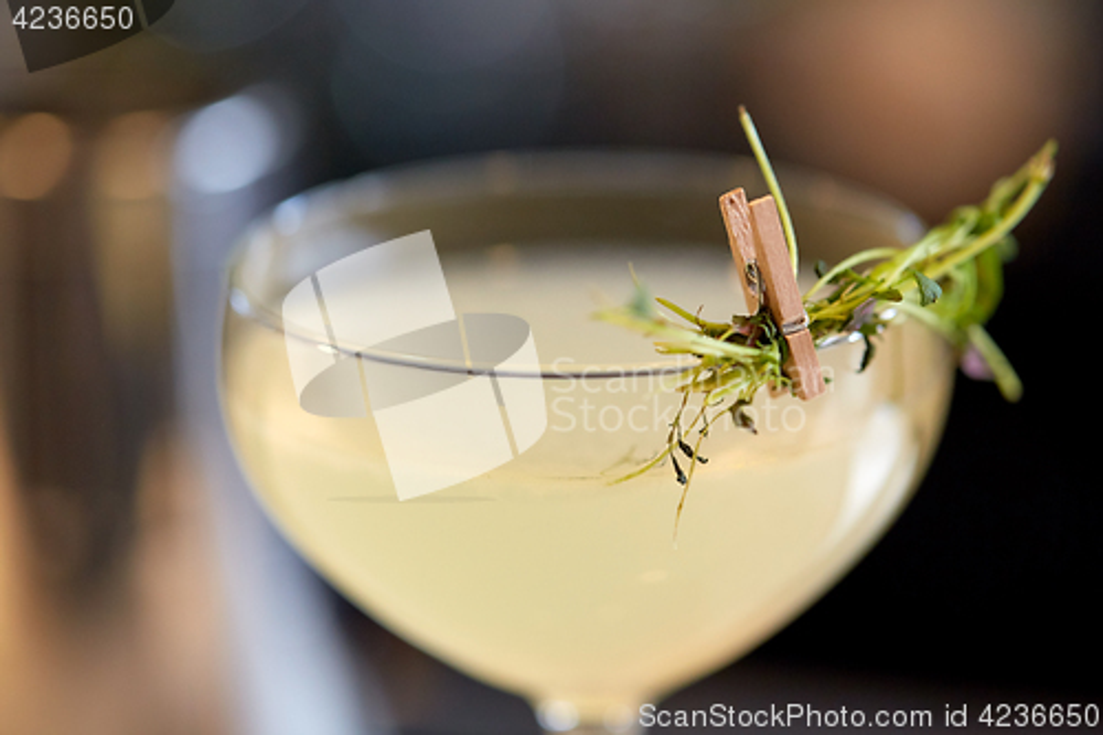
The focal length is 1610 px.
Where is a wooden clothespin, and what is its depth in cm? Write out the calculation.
Location: (773, 283)
Edges: (737, 190), (815, 396)
Apparent span = √((815 − 737)² + (396 − 190)²) = 220 px
True span ≈ 2.3 cm
Depth = focal length × true span ÷ apparent span = 1610 × 2.3 ÷ 220 = 16.8 cm
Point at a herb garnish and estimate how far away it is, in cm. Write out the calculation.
Location: (843, 310)
Edges: (618, 482), (1051, 177)
Apparent span = √((1051 − 618)² + (482 − 177)²) = 530 px
True span ≈ 6.0 cm
Depth = focal length × true span ÷ apparent span = 1610 × 6.0 ÷ 530 = 18.2 cm
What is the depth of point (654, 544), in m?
0.192
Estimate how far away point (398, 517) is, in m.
0.195
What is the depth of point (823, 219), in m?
0.248
